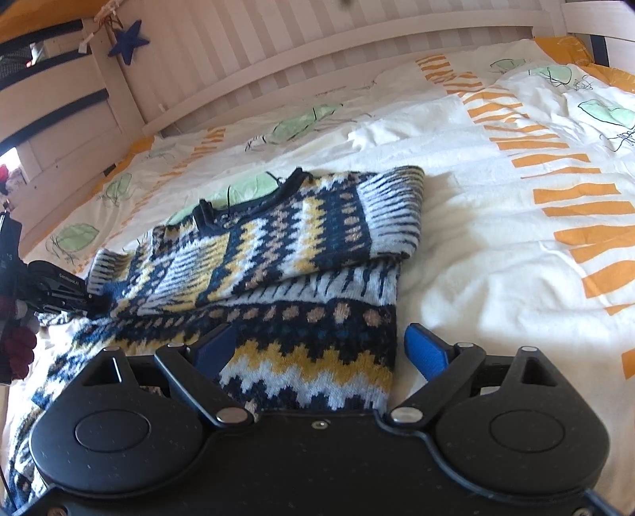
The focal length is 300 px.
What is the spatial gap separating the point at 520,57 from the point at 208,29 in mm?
1191

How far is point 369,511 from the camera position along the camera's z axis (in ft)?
0.11

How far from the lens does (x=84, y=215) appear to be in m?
0.73

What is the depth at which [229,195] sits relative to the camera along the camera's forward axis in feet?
1.43

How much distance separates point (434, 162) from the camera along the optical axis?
0.961 ft

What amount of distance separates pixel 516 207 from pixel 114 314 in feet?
1.33

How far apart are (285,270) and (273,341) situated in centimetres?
5.4

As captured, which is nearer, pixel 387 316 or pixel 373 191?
pixel 387 316

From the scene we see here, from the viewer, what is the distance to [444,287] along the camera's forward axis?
0.536 ft

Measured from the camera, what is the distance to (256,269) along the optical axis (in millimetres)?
222

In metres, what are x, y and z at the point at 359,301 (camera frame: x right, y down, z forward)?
(0.021, 0.023, 0.163)

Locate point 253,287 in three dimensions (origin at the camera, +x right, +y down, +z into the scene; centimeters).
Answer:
(-4.9, 2.0, 20.9)

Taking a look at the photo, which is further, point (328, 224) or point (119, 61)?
point (119, 61)

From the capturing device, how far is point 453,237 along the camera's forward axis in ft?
0.64

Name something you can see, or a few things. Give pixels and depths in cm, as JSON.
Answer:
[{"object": "patterned sweater", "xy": [302, 254], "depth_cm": 21.6}, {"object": "leaf-print duvet", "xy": [496, 222], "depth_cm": 18.9}]

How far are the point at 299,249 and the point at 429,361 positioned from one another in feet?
0.48

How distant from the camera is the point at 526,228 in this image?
0.564 ft

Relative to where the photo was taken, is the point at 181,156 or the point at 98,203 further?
the point at 181,156
